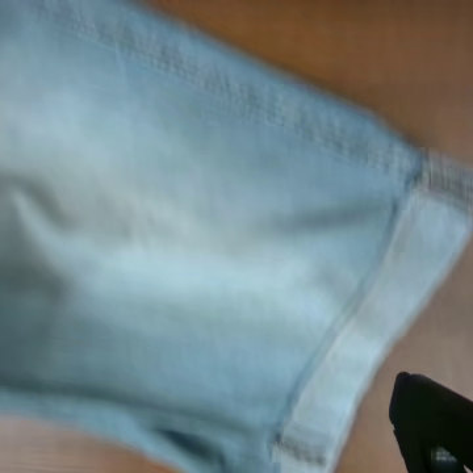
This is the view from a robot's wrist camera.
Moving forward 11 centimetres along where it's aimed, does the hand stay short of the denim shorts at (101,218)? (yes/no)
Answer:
Yes.
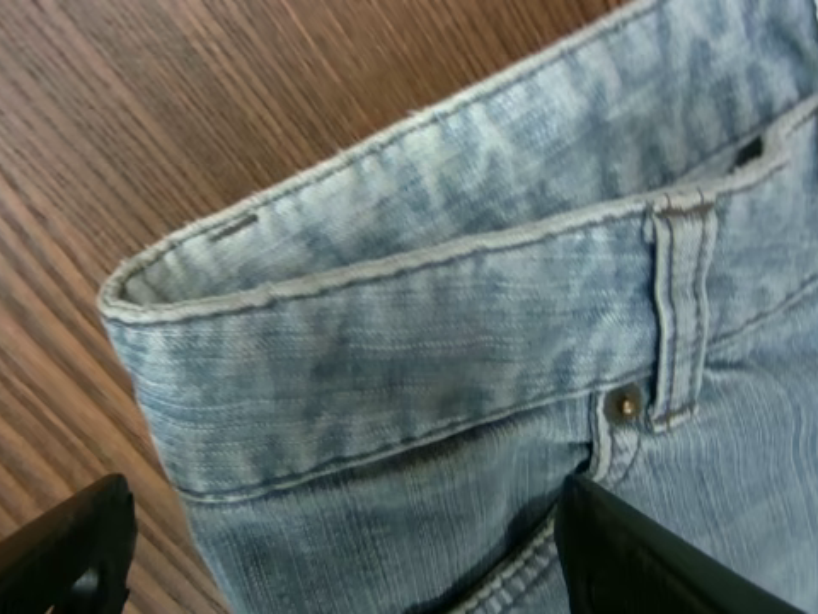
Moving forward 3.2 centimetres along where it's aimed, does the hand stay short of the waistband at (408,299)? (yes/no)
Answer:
No.
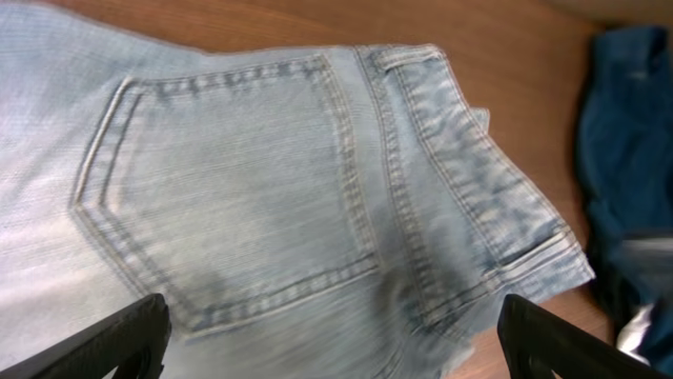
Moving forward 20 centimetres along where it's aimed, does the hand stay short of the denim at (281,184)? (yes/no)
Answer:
No.
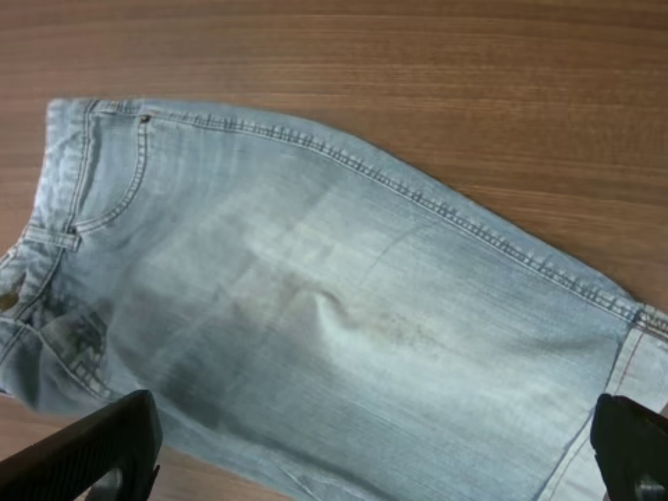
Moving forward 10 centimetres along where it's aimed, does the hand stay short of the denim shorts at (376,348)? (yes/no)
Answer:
Yes.
